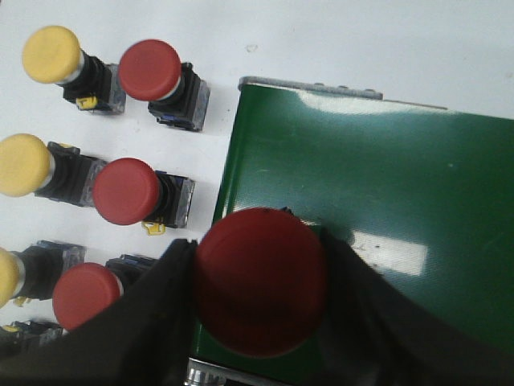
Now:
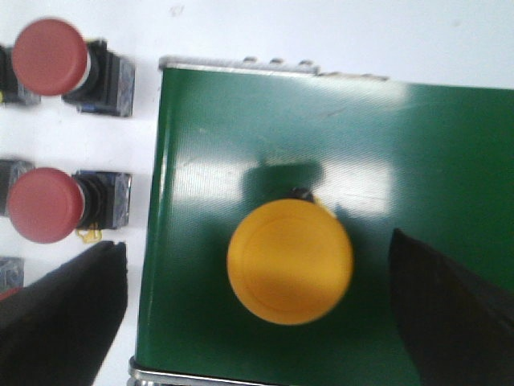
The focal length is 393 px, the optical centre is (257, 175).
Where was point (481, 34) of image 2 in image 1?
out of view
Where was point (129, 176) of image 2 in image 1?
[193, 183]
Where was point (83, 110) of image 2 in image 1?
[161, 121]
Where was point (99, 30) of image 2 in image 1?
[183, 57]
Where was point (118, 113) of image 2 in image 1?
[192, 126]
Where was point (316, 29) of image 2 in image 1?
[375, 70]
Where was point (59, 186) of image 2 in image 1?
[141, 175]
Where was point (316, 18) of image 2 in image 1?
[377, 60]
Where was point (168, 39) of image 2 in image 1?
[241, 69]
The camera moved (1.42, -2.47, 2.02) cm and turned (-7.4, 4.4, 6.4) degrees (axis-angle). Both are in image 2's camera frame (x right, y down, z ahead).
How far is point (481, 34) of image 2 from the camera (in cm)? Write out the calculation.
Same point in image 1: out of view, so can't triangulate
Estimated depth ≈ 24.6 cm
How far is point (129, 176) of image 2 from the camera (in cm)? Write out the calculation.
Same point in image 1: (193, 183)
Lens distortion: small
Without the rotation = (193, 183) rotated by (7.4, -4.4, -6.4) degrees = (160, 141)
Parallax in y = 141 − 176 = -35 px
Pixels from centre = 141 − 175 = -34 px
Depth = (focal length × move down − pixels from centre × move ahead) ÷ parallax = (393 × (-2.47) − (-34) × 2.02) ÷ (-35) = (-970.71 − (-68.68)) ÷ (-35) = -902.03 ÷ (-35) = 25.8 cm
